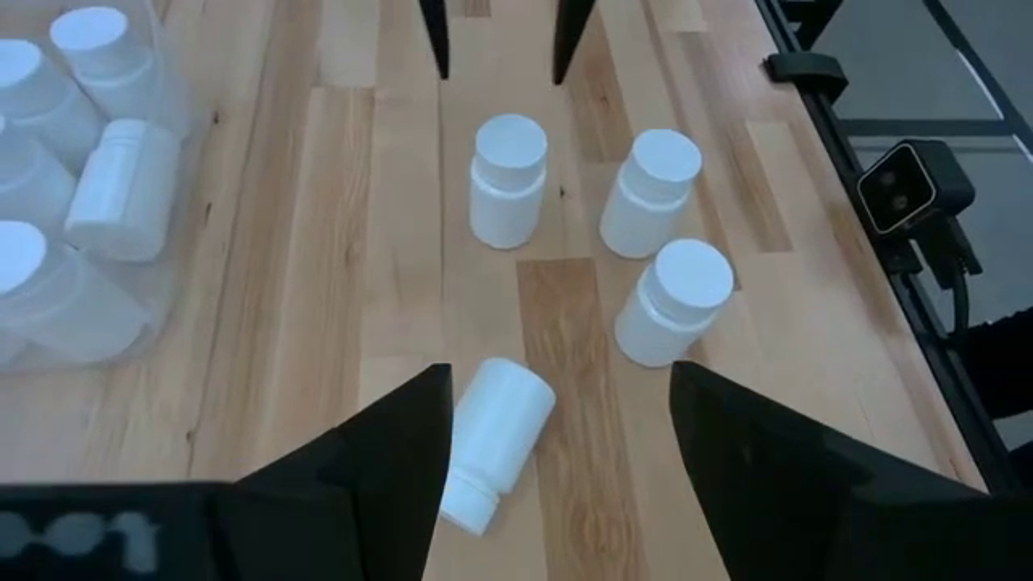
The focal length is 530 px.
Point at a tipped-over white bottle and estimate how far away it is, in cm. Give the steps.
Position in the image: (488, 436)
Edges: (448, 520), (524, 367)
Span in the image = √((524 - 448)² + (520 - 367)²) = 171 px
Real span ≈ 7.1 cm
Depth = focal length · real span / span in the image = 530 · 7.1 / 171 = 22.0 cm
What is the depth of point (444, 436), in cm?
9.4
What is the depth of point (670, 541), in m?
0.244
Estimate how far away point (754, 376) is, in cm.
28.7
